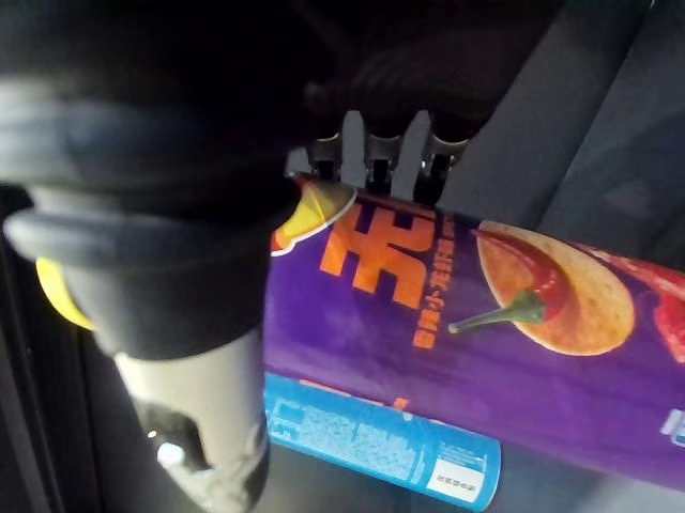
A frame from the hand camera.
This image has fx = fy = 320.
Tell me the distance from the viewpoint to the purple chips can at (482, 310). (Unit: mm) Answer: about 91 mm
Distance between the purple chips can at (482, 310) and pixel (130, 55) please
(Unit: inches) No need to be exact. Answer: about 4 in
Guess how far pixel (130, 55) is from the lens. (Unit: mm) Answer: about 36 mm
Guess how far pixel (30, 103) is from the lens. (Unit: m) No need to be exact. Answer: about 0.04 m
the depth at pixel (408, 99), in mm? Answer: about 72 mm
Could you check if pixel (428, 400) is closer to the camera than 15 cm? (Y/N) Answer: Y
